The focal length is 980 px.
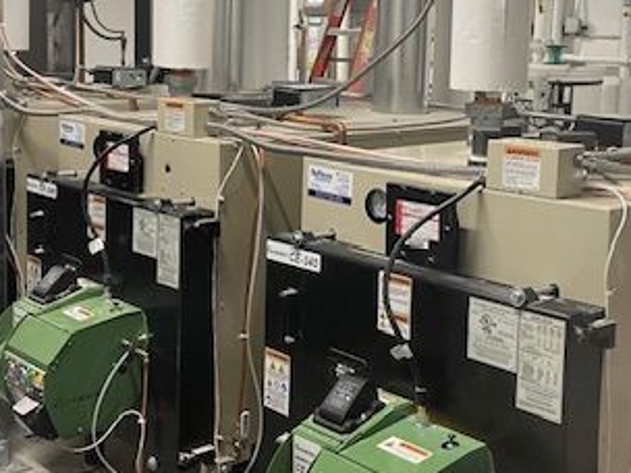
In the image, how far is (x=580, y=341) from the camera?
1443mm

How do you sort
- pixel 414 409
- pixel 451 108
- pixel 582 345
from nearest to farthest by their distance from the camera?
pixel 582 345 → pixel 414 409 → pixel 451 108

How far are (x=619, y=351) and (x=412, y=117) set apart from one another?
1466 millimetres

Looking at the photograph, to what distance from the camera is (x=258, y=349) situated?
2.28 m

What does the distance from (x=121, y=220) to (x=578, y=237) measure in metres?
1.20

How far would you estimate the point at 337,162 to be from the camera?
193 centimetres

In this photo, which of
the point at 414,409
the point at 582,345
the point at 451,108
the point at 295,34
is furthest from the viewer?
the point at 295,34

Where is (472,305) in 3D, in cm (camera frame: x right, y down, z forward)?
(26, 11, 160)

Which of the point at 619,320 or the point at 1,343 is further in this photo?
the point at 1,343

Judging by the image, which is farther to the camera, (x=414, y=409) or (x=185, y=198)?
(x=185, y=198)

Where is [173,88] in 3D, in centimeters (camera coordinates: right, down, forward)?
(-40, -42, 276)

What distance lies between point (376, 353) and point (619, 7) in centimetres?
499

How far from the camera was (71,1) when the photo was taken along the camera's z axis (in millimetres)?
4542

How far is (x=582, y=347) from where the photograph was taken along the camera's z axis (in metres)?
1.45

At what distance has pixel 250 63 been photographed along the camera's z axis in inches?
144

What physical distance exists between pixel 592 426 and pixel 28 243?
1.76m

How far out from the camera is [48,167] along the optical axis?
276cm

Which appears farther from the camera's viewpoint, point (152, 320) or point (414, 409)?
point (152, 320)

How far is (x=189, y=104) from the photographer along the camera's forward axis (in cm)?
222

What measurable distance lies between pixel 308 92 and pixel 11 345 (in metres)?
1.07

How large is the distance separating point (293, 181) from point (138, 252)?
0.39 metres

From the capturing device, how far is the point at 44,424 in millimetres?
2164

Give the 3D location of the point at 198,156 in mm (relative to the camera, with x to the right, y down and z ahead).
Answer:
(-259, -179, 2184)
